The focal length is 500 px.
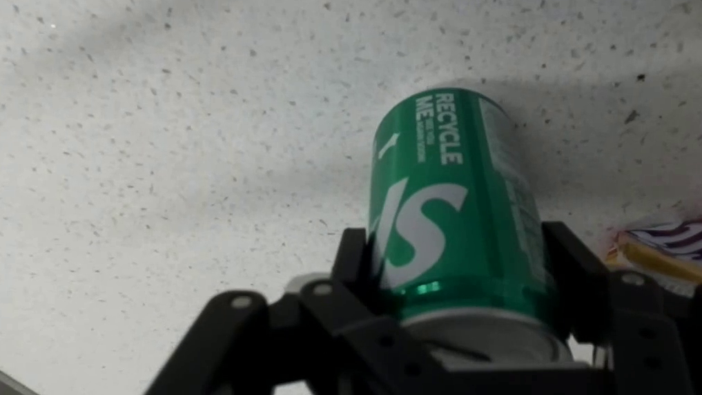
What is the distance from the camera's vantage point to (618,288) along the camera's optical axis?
0.116 meters

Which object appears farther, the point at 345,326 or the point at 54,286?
the point at 54,286

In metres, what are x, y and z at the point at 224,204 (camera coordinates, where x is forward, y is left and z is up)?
(0.257, 0.064, -0.004)

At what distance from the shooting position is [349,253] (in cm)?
14.8

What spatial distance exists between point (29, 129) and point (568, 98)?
239 millimetres

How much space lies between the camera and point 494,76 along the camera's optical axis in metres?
0.189

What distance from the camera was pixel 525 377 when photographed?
0.301 feet

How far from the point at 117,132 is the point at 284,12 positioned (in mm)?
104

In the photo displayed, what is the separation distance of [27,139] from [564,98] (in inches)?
9.56

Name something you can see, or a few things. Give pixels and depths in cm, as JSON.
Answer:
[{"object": "can", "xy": [442, 161], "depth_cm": 15.6}]

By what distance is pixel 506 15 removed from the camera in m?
0.173

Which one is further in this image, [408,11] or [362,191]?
[362,191]

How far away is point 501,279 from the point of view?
0.409 ft

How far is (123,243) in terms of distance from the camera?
291mm

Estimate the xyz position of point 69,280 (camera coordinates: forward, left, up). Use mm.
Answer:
(324, 179, -53)

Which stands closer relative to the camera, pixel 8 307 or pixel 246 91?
pixel 246 91

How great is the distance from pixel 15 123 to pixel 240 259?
4.99 inches

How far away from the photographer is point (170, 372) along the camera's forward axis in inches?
3.73
